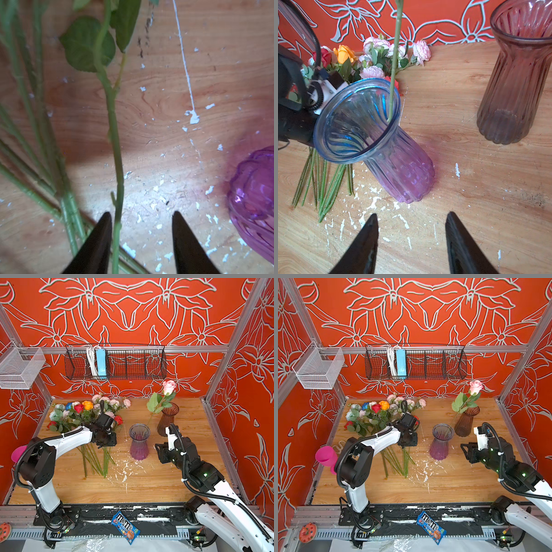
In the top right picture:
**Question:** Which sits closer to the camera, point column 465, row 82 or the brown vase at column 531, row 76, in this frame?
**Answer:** the brown vase at column 531, row 76

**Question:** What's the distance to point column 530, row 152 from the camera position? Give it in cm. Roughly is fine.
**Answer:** roughly 31 cm

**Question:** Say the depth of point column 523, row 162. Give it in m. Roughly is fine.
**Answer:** roughly 0.30 m

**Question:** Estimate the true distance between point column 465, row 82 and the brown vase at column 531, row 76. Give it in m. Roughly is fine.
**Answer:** roughly 0.24 m

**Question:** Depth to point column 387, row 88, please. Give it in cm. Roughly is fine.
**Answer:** roughly 18 cm

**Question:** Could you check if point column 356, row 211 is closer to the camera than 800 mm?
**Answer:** yep

